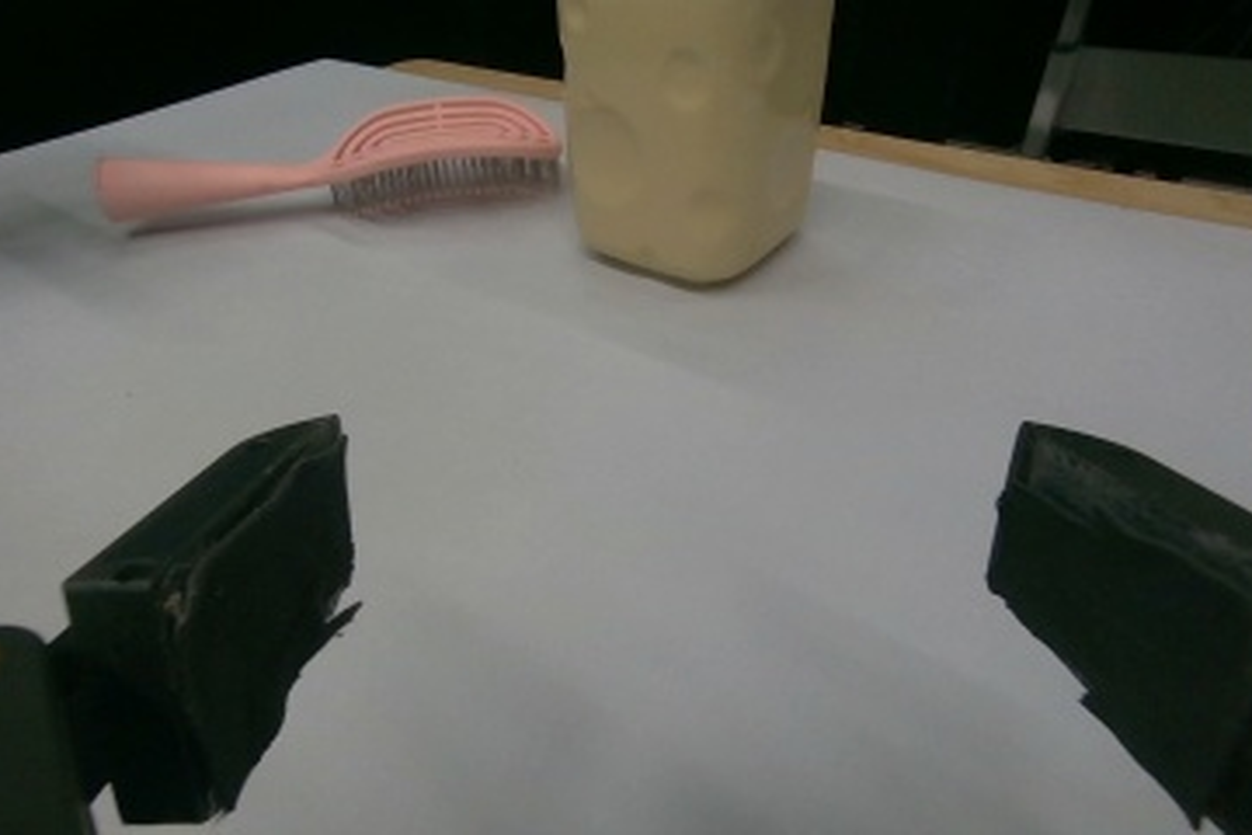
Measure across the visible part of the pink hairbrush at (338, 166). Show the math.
Actual size ≈ 21.5 cm
Edge pixels: (101, 201), (552, 135)
Size in pixels = √((552 - 101)² + (201 - 135)²) = 456 px
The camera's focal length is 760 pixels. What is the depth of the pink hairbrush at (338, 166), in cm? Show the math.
Distance from the camera = focal length · actual size / size in pixels = 760 · 21.5 / 456 = 35.8 cm
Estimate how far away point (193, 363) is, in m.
0.282
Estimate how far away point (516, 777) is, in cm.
15.5
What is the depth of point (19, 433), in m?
0.256
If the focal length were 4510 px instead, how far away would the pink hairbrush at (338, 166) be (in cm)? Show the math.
Distance from the camera = focal length · actual size / size in pixels = 4510 · 21.5 / 456 = 212.6 cm
